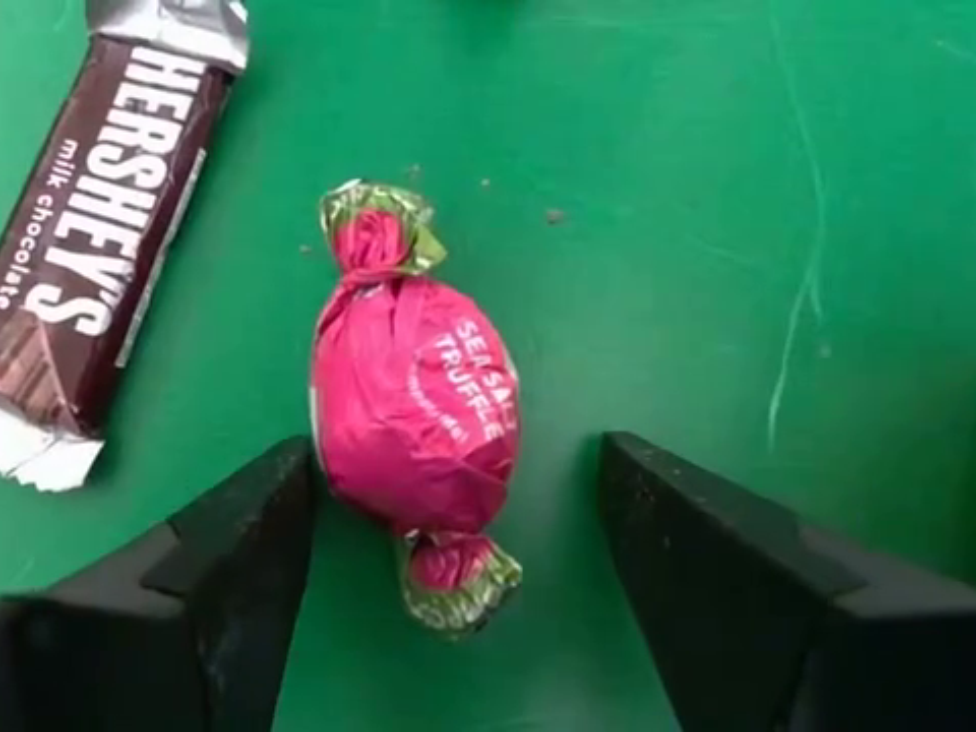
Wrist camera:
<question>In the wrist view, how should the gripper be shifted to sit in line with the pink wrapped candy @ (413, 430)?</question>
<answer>left: 7 mm, up: 18 mm</answer>
